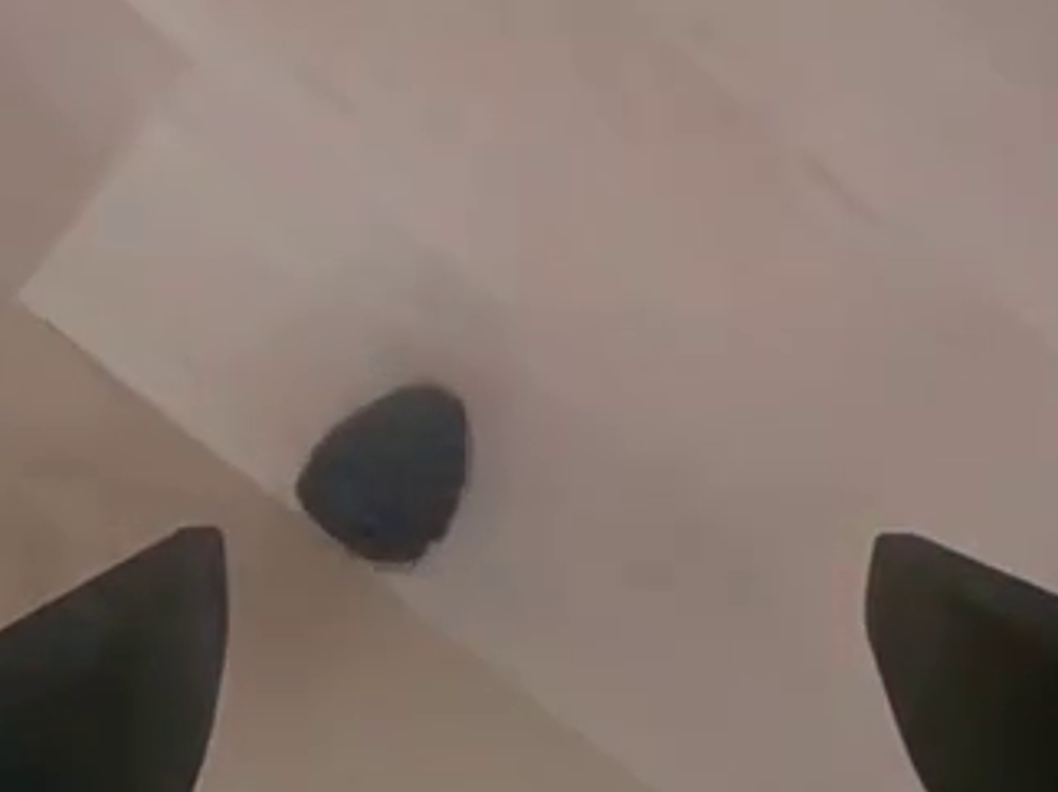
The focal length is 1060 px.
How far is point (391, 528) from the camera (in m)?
0.161
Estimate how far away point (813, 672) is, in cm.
17.5
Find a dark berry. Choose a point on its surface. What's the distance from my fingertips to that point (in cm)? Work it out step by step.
Where the fingertips would meet: pixel (564, 600), depth ≈ 10.9 cm
Dark berry: pixel (388, 469), depth ≈ 15.9 cm
Ahead = object depth − fingertip depth = 15.9 − 10.9 = 5.0 cm
Right of the fingertips ≈ -2.2 cm
Down from the fingertips ≈ -1.1 cm
Straight-line distance = √(ahead² + right² + down²) = √(5.0² + (-2.2)² + (-1.1)²) = 5.6 cm
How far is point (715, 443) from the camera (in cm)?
17.4
